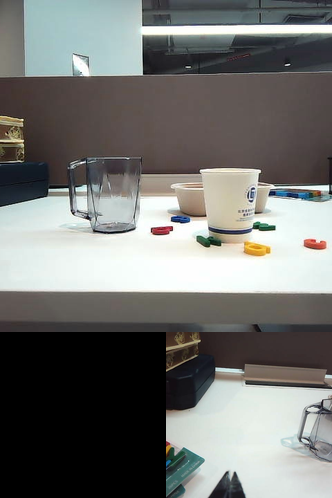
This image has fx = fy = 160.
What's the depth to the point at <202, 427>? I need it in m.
0.357 meters.
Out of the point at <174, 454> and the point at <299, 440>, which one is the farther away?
The point at <299, 440>.
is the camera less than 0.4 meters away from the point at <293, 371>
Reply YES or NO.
NO.
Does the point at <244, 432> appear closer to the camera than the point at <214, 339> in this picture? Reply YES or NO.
YES.
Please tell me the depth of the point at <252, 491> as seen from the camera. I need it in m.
0.240 meters.
